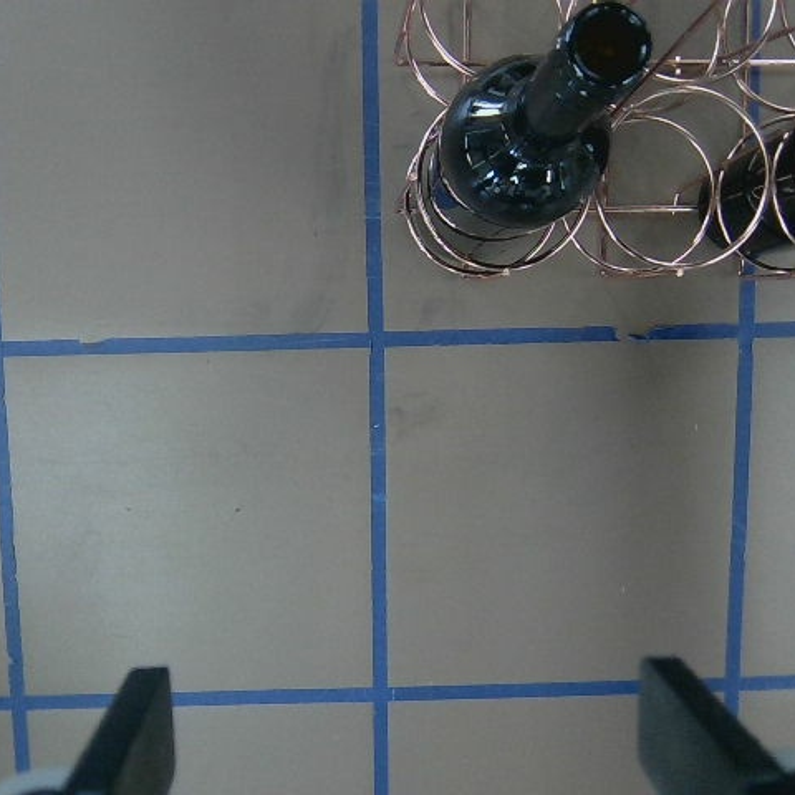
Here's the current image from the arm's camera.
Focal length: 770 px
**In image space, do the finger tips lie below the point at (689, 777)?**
no

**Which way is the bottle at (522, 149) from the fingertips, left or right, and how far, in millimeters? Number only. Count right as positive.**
57

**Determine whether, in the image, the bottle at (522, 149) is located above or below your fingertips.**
above

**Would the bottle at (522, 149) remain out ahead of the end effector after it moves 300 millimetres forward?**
no

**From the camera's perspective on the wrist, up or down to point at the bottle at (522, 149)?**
up

